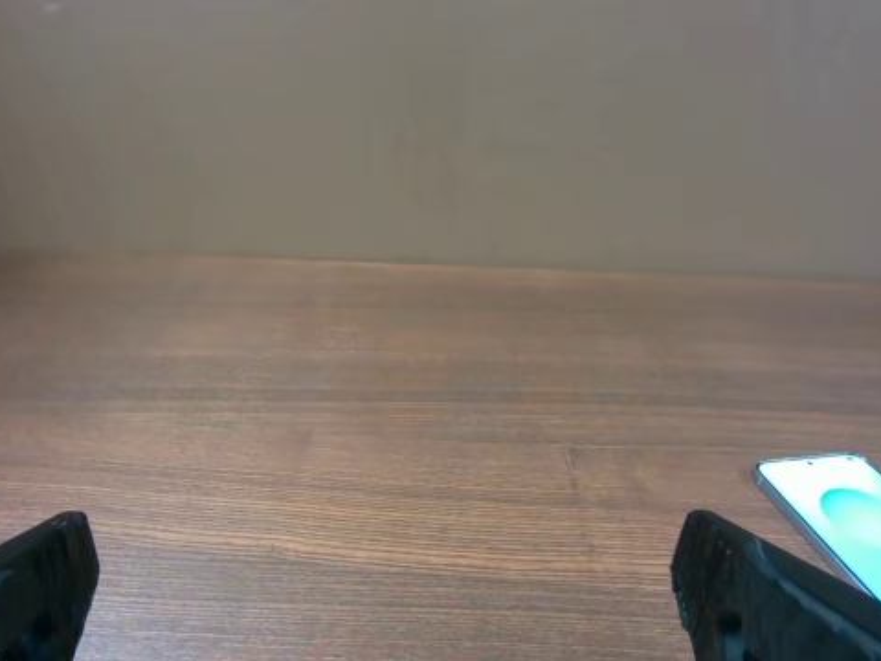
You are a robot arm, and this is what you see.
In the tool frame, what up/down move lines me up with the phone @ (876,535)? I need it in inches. down 6.2
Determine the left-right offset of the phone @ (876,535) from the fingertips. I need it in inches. right 10.0
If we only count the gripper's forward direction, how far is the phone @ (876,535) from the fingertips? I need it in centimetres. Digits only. 15.9
